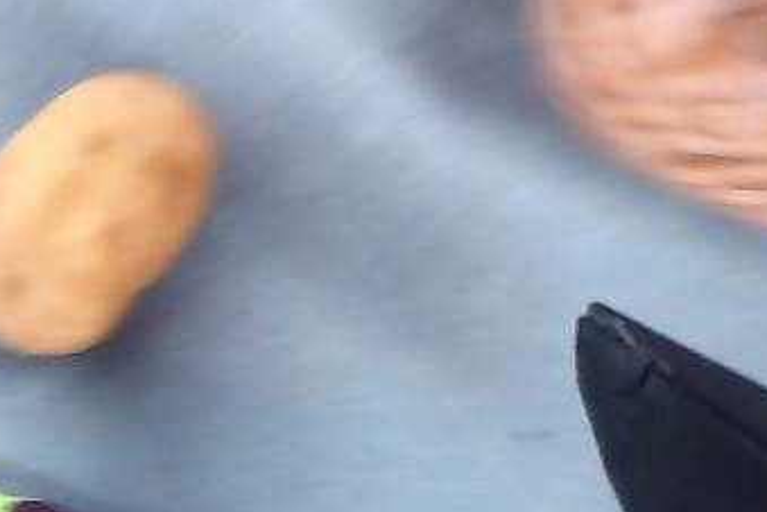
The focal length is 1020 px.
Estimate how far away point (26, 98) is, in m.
0.375
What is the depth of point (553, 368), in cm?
30.3
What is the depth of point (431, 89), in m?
0.345
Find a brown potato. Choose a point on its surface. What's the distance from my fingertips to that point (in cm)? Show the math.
Where the fingertips would meet: at (233, 344), depth ~ 13.3 cm
Brown potato: at (89, 202), depth ~ 29.9 cm
Ahead = object depth - fingertip depth = 29.9 - 13.3 = 16.6 cm
Right of the fingertips ~ -4.2 cm
Down from the fingertips ~ -0.8 cm
Straight-line distance = sqrt(ahead**2 + right**2 + down**2) = sqrt(16.6**2 + (-4.2)**2 + (-0.8)**2) = 17.1 cm
